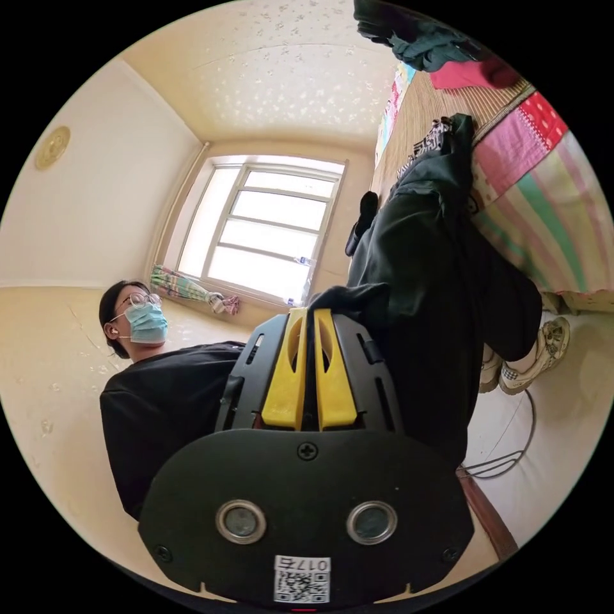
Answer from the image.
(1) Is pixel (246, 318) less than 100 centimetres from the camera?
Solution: No
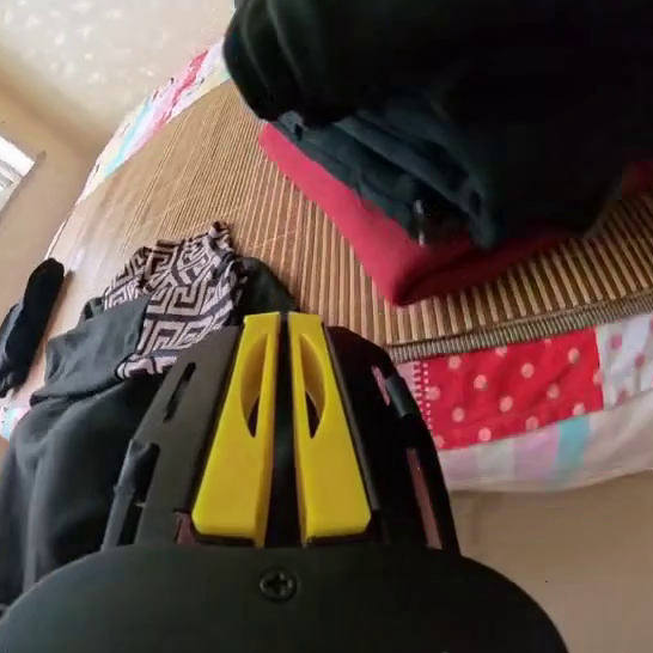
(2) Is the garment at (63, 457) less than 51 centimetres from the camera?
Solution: Yes
